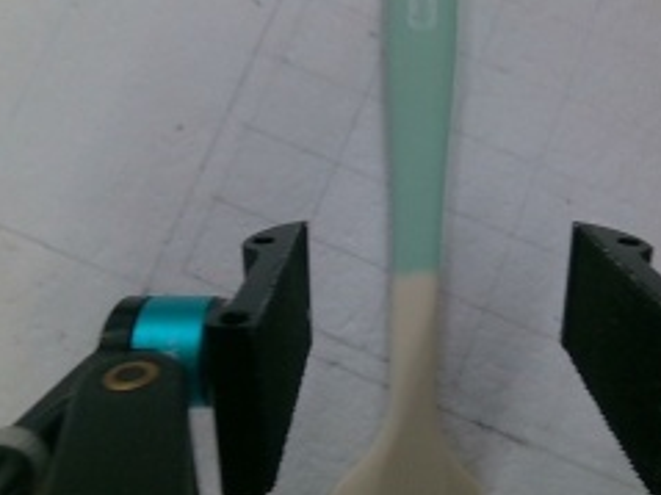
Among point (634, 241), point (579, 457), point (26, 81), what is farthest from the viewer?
point (26, 81)

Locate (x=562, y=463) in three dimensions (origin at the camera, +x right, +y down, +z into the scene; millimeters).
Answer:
(55, 51, 139)

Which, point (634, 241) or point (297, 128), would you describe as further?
point (297, 128)

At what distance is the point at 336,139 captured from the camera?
15.2cm

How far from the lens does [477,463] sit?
140 millimetres

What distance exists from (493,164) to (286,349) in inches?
3.37

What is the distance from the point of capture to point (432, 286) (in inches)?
5.75

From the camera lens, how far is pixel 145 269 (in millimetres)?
152

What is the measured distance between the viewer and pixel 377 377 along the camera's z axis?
0.145 m

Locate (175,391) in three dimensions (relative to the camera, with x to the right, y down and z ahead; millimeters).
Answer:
(-17, 16, 67)

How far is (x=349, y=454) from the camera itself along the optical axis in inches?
5.62

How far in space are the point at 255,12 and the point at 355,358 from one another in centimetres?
9.3

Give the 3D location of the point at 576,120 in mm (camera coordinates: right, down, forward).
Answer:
(63, -33, 149)

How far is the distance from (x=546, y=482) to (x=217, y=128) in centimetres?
11.8

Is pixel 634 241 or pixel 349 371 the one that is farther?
pixel 349 371

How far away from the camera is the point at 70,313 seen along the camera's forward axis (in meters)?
0.152

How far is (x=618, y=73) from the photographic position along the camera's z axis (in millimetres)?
149

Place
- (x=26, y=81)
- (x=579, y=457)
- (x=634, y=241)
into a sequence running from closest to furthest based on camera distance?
(x=634, y=241)
(x=579, y=457)
(x=26, y=81)

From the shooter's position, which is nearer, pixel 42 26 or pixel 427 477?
pixel 427 477

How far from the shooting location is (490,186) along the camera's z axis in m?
0.148

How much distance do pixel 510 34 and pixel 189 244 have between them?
3.87 inches

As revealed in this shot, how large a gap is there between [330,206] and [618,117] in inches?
3.04

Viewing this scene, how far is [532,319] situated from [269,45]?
9.6cm
